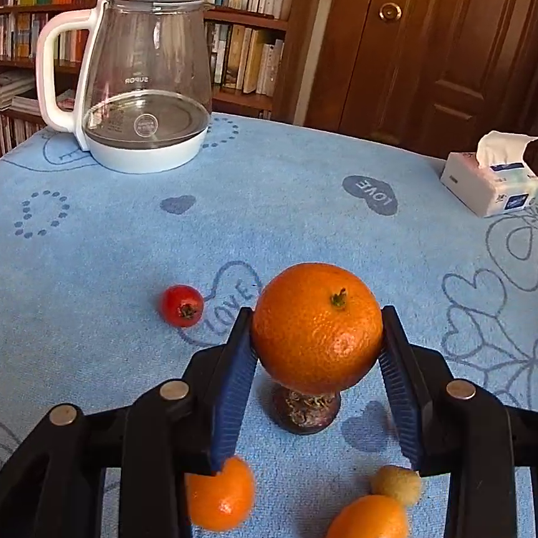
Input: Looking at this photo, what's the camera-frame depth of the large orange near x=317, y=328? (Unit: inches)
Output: 3.8
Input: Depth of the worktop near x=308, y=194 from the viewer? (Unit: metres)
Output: 0.409
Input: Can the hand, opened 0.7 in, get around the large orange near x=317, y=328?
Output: no
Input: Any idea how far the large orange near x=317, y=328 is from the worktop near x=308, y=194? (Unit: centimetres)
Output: 31.9
